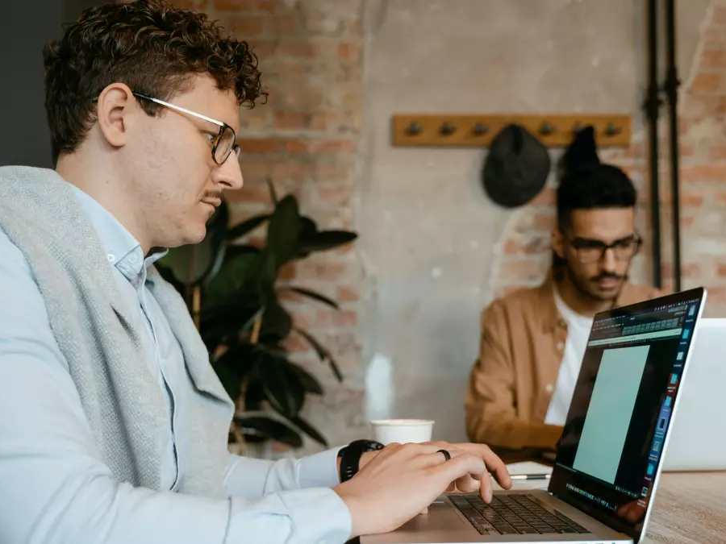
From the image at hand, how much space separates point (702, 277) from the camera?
11.5ft

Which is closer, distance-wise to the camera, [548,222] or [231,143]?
[231,143]

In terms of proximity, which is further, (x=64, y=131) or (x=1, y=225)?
(x=64, y=131)

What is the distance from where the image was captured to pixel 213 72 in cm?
137

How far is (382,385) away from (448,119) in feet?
3.69

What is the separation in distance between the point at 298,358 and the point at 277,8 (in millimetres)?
1445

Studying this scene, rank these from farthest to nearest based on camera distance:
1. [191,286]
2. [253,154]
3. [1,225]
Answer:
1. [253,154]
2. [191,286]
3. [1,225]

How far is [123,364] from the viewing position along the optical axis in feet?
3.63

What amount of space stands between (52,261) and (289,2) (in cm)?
268

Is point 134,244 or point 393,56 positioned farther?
point 393,56

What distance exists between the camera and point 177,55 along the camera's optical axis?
1321 mm

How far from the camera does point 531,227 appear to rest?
11.4 ft

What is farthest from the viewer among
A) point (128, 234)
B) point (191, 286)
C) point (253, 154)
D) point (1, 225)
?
point (253, 154)

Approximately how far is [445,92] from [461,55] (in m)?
0.17

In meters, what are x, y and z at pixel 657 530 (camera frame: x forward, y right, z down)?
(1.07, 0.37, 0.33)

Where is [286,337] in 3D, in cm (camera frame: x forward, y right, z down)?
(333, -30, 26)

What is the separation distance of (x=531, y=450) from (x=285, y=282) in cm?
142

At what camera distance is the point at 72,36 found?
1355mm

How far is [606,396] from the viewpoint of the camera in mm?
1211

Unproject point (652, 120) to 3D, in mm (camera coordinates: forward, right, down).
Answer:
(3488, 1204, -630)

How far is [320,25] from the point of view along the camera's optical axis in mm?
3485

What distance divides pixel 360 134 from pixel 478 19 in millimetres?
698

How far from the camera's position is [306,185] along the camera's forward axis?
3.44 metres
